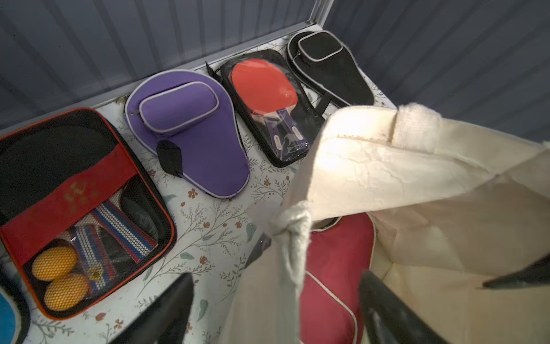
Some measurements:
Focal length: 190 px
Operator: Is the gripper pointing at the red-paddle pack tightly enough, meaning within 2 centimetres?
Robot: no
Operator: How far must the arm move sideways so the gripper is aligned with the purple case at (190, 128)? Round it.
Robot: Roughly 17 centimetres left for the purple case.
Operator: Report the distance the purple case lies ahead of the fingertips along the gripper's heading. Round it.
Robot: Roughly 31 centimetres ahead of the tips.
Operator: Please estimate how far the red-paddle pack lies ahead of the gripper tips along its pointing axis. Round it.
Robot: About 39 centimetres along the axis.
